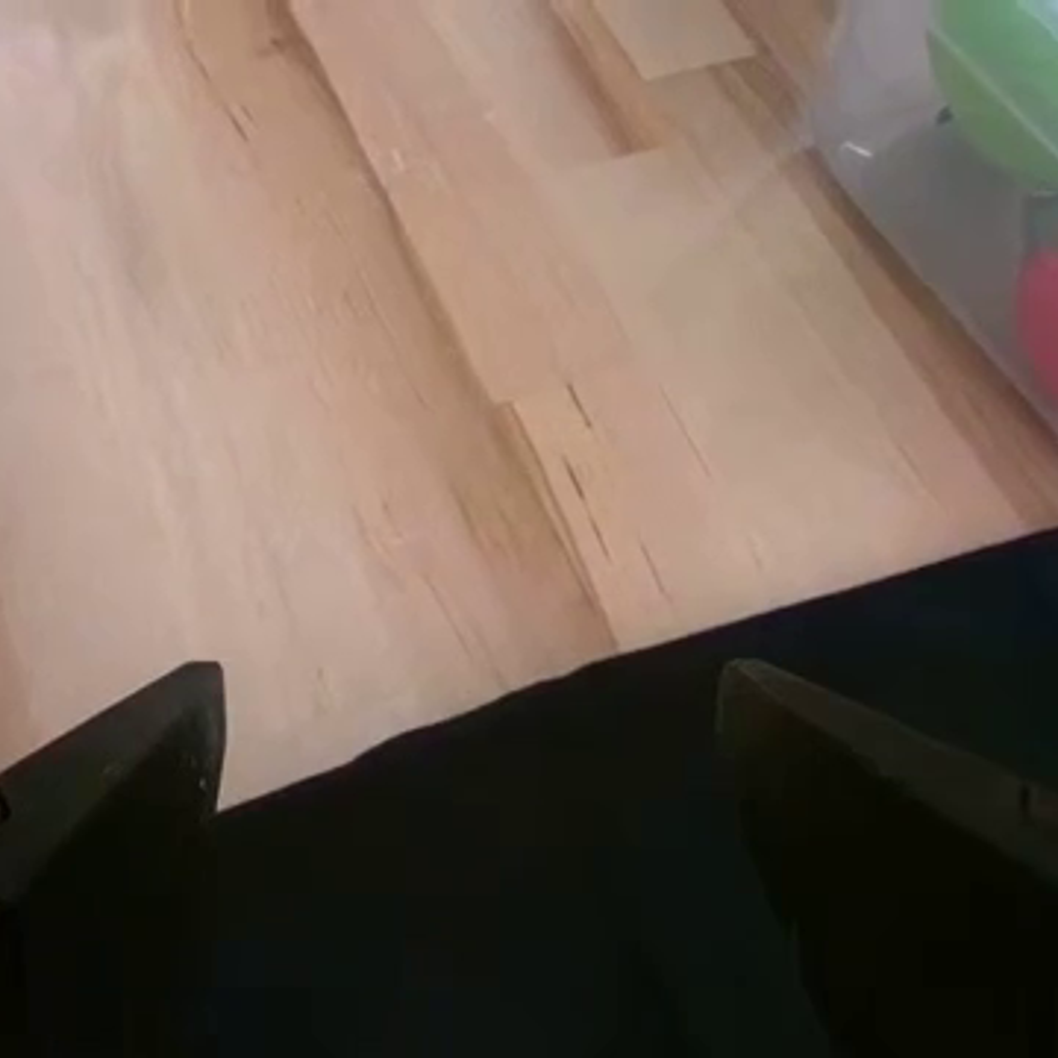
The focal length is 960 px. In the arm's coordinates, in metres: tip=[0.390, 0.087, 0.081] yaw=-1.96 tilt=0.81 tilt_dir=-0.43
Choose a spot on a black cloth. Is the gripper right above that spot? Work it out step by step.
Black cloth: pixel (495, 900)
Going straight down, the gripper lands at: (439, 819)
Offset right in the picture ~ 0.011 m
Offset up in the picture ~ -0.015 m
Picture right, in the arm's axes = (cos(yaw), sin(yaw)) = (cos(-1.96), sin(-1.96)) = (-0.379, -0.925)
Picture up, in the arm's axes = (-sin(yaw), cos(yaw)) = (0.925, -0.379)
Move = offset right * picture right + offset up * picture up = 0.011 * (-0.379, -0.925) + (-0.015) * (0.925, -0.379) = (-0.018, -0.004) m
Goal = tip + move = (0.390, 0.087) + (-0.018, -0.004) = (0.372, 0.083) m
Distance to move = sqrt((-0.018)**2 + (-0.004)**2) = 0.018 m
Lined up (within 0.02 m)? 0.018 < 0.02, so yes
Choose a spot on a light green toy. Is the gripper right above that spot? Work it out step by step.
Light green toy: pixel (1024, 89)
Going straight down, the gripper lands at: (439, 819)
Offset right in the picture ~ 0.122 m
Offset up in the picture ~ 0.141 m
Picture right, in the arm's axes = (cos(yaw), sin(yaw)) = (cos(-1.96), sin(-1.96)) = (-0.379, -0.925)
Picture up, in the arm's axes = (-sin(yaw), cos(yaw)) = (0.925, -0.379)
Move = offset right * picture right + offset up * picture up = 0.122 * (-0.379, -0.925) + 0.141 * (0.925, -0.379) = (0.084, -0.166) m
Goal = tip + move = (0.390, 0.087) + (0.084, -0.166) = (0.474, -0.079) m
Distance to move = sqrt(0.084**2 + (-0.166)**2) = 0.186 m
Lined up (within 0.02 m)? 0.186 >= 0.02, so no
